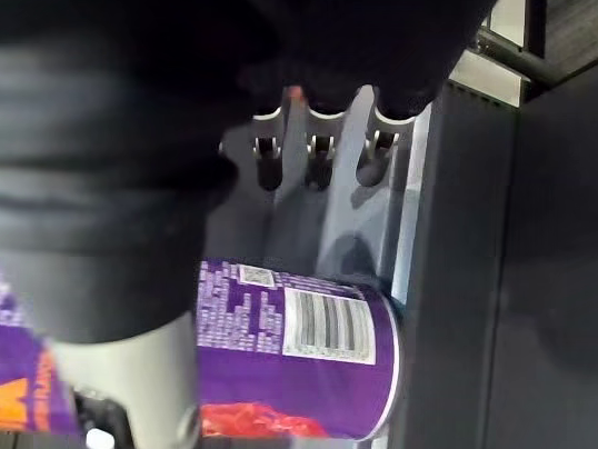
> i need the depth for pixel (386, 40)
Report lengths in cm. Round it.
7 cm
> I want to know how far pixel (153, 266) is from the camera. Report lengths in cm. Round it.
6 cm
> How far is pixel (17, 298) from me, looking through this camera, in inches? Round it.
2 in
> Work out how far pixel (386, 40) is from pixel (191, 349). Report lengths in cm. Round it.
8 cm
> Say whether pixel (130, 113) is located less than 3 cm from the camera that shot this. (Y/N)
N
